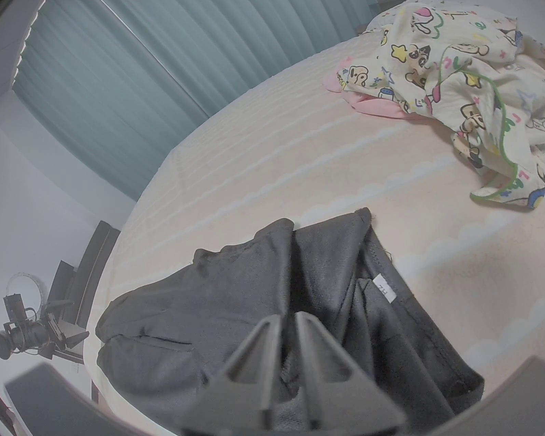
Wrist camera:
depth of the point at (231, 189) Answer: Roughly 0.297 m.
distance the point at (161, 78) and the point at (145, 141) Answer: Roughly 0.695 m.
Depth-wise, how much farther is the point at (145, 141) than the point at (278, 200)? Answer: Roughly 1.342 m.
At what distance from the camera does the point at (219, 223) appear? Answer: Roughly 0.260 m.
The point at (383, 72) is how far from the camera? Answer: Roughly 0.154 m.
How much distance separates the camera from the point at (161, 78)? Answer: Roughly 1.113 m.
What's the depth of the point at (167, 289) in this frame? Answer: Roughly 0.248 m.
